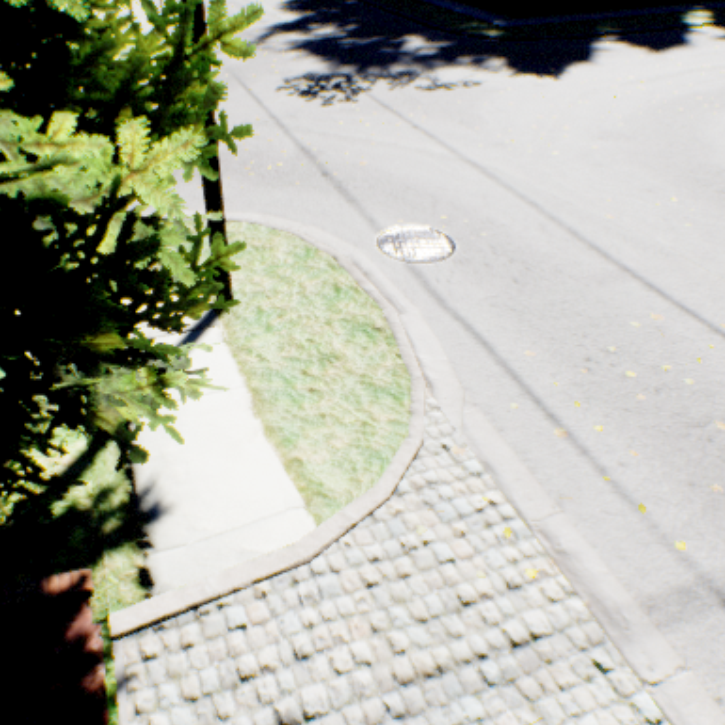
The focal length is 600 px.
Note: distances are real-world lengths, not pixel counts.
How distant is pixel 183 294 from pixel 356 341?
319 centimetres

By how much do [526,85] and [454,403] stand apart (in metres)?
12.4

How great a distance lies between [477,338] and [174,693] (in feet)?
15.9

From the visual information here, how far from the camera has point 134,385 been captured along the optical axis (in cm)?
340

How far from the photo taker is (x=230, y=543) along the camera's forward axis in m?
4.74

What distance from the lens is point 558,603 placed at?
15.2 feet

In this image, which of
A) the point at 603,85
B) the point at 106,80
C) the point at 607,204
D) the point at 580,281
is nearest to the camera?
the point at 106,80

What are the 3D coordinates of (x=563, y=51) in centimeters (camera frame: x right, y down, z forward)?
(593, -933, 1873)

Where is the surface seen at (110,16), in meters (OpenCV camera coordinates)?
(-1.37, -1.87, 3.09)

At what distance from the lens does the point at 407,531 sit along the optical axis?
16.4 ft

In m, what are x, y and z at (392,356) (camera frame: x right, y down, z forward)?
(0.30, -0.07, 6.71)

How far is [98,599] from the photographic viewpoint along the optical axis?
434 cm

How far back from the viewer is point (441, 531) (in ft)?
16.5

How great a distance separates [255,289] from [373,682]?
4.95 m

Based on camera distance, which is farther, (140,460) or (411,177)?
(411,177)

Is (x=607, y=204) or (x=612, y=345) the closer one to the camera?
(x=612, y=345)

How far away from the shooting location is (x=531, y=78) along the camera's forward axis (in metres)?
16.3

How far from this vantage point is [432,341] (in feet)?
23.3

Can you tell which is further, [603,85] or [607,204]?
[603,85]

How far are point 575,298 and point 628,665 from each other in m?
4.73

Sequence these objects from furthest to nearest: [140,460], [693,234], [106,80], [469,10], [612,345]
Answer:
[469,10] → [693,234] → [612,345] → [140,460] → [106,80]

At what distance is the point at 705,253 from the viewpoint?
29.7 feet

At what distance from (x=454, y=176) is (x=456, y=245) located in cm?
261
